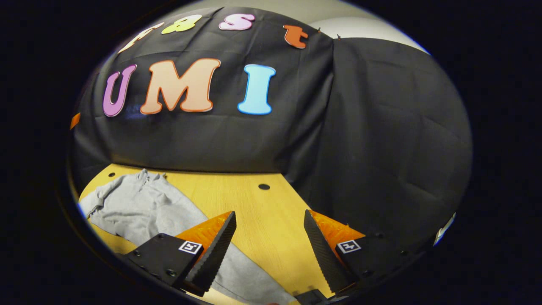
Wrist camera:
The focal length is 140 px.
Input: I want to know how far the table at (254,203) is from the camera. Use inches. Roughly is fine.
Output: 19 in
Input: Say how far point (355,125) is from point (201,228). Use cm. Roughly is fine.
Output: 75 cm
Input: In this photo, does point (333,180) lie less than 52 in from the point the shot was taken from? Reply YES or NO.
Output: YES
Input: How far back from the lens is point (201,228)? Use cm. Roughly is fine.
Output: 9 cm
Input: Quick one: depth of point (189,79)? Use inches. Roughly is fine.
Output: 18 in
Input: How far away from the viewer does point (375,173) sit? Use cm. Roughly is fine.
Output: 51 cm
